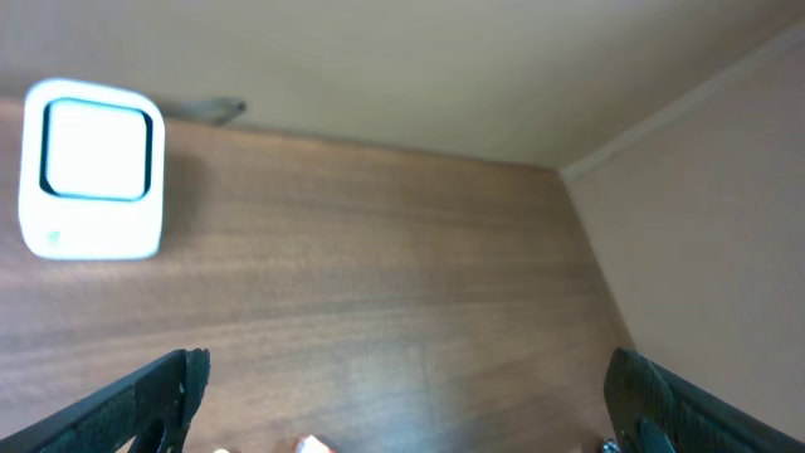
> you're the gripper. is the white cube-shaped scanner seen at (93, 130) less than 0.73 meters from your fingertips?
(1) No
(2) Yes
(2) Yes
